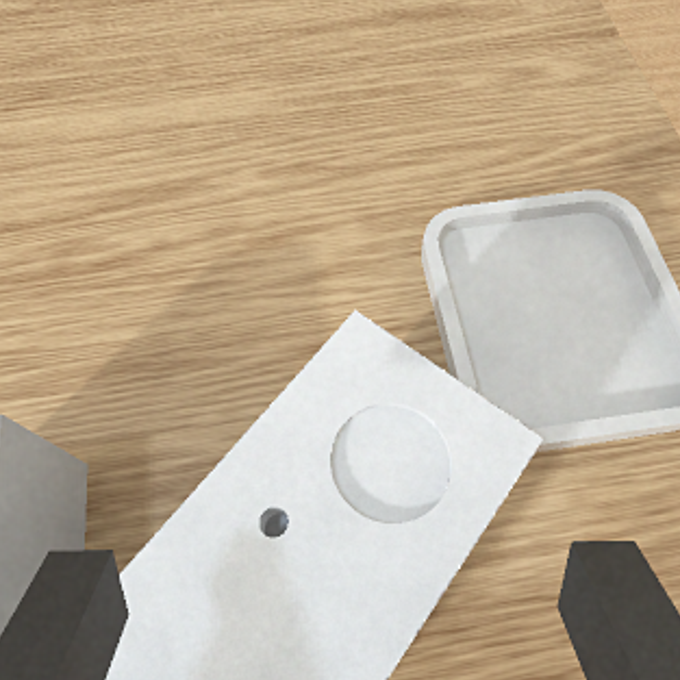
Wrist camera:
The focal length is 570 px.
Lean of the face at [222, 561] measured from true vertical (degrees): 90
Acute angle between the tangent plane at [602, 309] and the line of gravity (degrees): 90
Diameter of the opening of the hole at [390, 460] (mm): 36
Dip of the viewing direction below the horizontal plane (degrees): 64
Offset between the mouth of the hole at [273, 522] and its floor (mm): 12
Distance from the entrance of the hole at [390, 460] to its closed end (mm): 3
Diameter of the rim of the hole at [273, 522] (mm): 8
